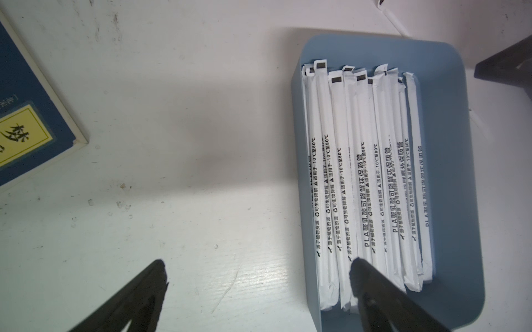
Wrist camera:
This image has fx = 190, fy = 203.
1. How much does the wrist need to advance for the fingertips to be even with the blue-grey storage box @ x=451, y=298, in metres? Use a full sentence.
Projected onto the approach axis, the distance from the fingertips to the blue-grey storage box @ x=451, y=298 comes to 0.059 metres.
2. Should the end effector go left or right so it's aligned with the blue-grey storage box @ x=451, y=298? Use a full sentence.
With the gripper as reference, the blue-grey storage box @ x=451, y=298 sits to the right.
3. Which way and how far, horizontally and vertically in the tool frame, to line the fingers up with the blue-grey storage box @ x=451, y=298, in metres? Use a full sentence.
In the gripper frame, pointing the fingers straight at the blue-grey storage box @ x=451, y=298 calls for a shift of 0.211 metres to the right and 0.132 metres down.
